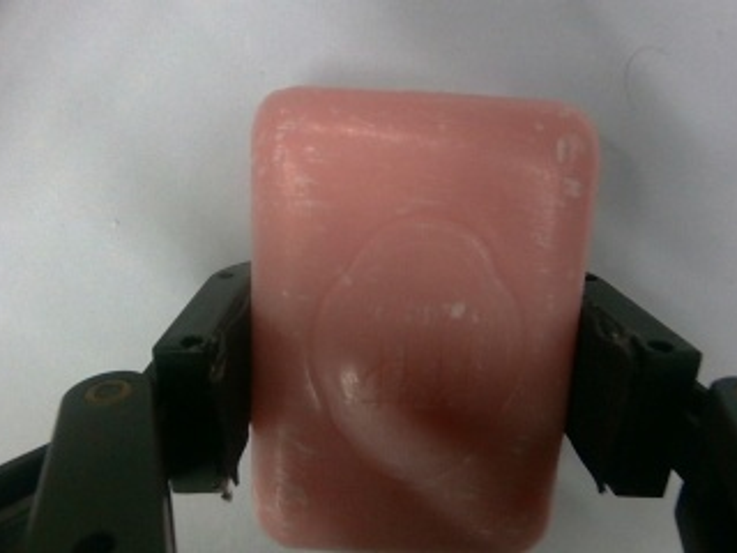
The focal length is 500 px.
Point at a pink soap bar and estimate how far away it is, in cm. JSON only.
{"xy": [422, 190], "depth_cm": 6.5}
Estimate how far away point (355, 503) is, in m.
0.07
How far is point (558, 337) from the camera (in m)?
0.07
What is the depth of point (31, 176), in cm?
9.9
